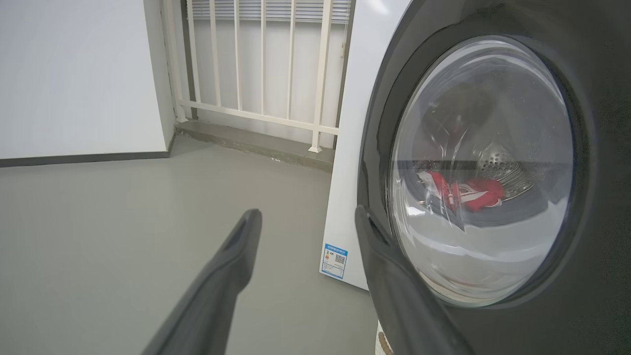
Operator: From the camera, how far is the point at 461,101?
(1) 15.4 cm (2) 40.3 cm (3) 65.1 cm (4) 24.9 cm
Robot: 2
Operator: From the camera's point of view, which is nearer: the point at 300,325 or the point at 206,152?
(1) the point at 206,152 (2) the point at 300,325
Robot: 2
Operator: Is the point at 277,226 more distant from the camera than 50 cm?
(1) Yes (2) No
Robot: 1
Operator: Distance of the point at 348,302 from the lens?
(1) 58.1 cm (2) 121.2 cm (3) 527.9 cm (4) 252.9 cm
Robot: 1
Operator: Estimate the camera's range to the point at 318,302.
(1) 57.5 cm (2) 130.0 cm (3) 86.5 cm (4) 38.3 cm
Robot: 1
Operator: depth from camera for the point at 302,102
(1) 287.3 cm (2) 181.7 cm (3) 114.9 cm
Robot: 3
